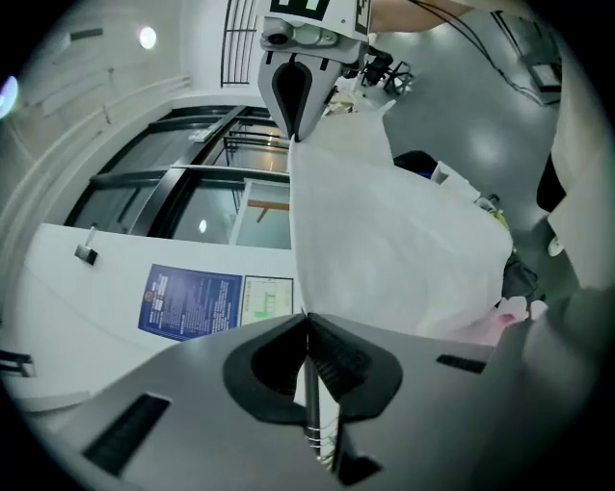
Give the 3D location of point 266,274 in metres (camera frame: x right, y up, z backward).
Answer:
(-0.179, -0.129, -0.618)

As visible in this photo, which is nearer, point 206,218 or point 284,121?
point 284,121

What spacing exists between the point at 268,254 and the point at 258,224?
57.3cm

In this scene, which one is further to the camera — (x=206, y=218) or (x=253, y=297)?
(x=206, y=218)

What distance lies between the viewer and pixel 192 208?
3.708ft

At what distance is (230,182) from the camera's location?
1.325m

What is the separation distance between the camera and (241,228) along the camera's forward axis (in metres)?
1.092

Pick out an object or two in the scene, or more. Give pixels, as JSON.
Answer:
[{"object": "cloth", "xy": [385, 230]}]

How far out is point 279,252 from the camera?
2.251 ft

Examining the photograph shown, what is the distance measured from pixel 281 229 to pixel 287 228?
0.051 m

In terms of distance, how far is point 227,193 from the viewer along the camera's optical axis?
4.287 feet

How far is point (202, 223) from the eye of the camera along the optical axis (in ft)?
3.622

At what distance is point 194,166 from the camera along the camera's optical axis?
1.113 m

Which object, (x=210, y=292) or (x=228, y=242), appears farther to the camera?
(x=228, y=242)

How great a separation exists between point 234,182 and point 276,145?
2.826 ft

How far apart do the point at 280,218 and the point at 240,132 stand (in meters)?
1.583

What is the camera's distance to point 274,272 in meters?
0.630

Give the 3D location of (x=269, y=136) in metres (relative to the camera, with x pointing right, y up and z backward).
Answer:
(-0.543, 1.566, -1.755)
